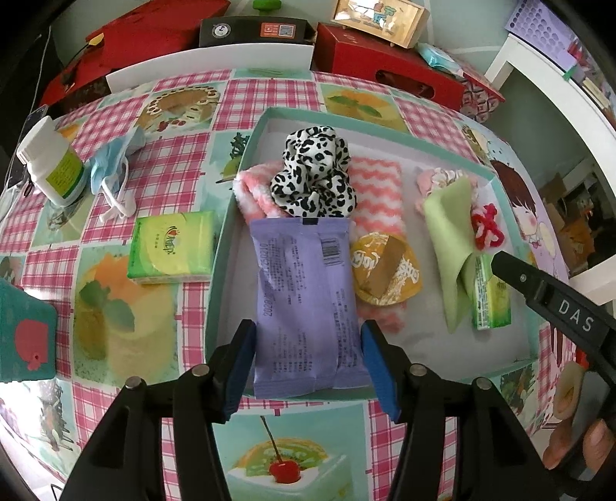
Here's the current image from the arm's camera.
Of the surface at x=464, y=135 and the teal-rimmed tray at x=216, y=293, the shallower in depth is the teal-rimmed tray at x=216, y=293.
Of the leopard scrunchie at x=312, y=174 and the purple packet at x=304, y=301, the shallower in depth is the purple packet.
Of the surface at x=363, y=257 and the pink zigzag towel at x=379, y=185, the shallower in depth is the surface at x=363, y=257.
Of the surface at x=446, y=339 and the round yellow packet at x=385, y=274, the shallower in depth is the round yellow packet at x=385, y=274.
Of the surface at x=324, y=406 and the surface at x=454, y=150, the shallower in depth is the surface at x=324, y=406.
